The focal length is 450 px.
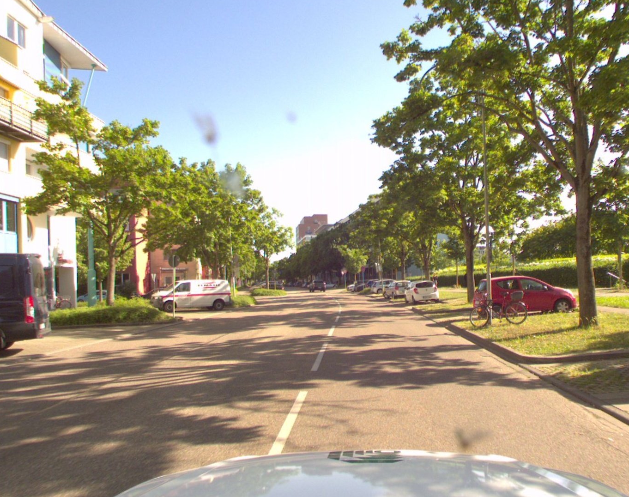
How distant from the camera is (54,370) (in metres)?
9.28

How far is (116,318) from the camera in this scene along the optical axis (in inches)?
768

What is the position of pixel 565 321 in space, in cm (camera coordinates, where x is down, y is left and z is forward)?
(208, -733, 1220)

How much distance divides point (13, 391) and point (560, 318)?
43.9ft

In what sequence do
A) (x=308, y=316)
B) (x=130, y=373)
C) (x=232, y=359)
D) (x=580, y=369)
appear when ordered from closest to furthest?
(x=580, y=369) < (x=130, y=373) < (x=232, y=359) < (x=308, y=316)

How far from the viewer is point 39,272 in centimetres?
1231

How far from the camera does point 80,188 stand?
1964 centimetres

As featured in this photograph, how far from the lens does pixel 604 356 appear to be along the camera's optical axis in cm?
743

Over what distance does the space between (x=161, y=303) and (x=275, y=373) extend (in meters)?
21.7

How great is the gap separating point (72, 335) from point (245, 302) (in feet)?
56.3

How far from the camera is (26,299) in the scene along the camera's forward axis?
11375 millimetres

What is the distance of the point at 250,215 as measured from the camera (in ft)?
117

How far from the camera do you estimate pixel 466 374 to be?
22.7ft

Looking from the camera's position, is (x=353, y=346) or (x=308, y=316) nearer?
(x=353, y=346)

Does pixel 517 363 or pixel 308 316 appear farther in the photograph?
pixel 308 316

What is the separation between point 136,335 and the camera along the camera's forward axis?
16.1 meters

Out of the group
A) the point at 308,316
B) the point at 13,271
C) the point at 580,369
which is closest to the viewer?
the point at 580,369

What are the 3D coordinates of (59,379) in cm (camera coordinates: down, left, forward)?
(230, 442, 825)

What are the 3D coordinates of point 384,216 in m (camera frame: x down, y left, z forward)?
(-2.16, -5.04, 31.09)

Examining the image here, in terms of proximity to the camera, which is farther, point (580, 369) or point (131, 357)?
point (131, 357)

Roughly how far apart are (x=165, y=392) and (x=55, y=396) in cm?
165

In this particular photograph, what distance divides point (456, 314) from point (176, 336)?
10.9 m

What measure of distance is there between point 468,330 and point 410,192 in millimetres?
10414
